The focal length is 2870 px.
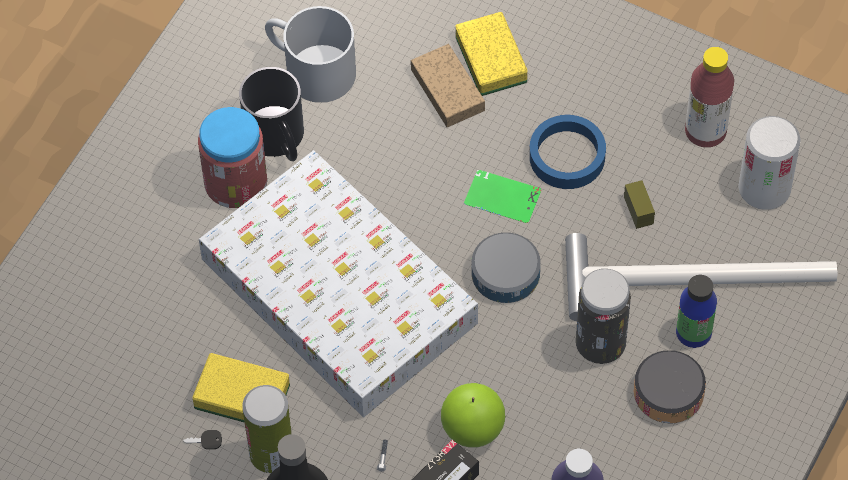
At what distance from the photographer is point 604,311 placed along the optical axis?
3376 millimetres

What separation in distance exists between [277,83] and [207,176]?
0.161 m

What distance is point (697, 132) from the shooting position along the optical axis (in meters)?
3.621

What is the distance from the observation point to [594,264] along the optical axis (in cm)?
356.1

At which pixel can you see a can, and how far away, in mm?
[505,267], 3520 mm

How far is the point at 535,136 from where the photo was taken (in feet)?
11.903

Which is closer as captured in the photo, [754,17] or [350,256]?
[350,256]

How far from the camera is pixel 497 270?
3518 millimetres

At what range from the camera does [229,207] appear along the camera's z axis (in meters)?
3.601

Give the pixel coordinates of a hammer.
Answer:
[689,271]

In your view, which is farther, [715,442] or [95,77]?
[95,77]

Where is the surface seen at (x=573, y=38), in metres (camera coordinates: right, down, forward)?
(0.194, -0.262, 3.731)

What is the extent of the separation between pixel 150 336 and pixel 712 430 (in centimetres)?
69.3

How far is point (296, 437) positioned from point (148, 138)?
68.3 cm

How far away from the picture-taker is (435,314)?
346.8cm

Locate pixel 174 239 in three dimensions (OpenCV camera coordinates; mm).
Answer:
(-311, -1, 3586)

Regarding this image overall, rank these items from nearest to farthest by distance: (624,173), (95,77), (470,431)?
(470,431), (624,173), (95,77)

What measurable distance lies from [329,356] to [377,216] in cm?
20.2

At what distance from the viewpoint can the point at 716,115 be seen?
3581 mm
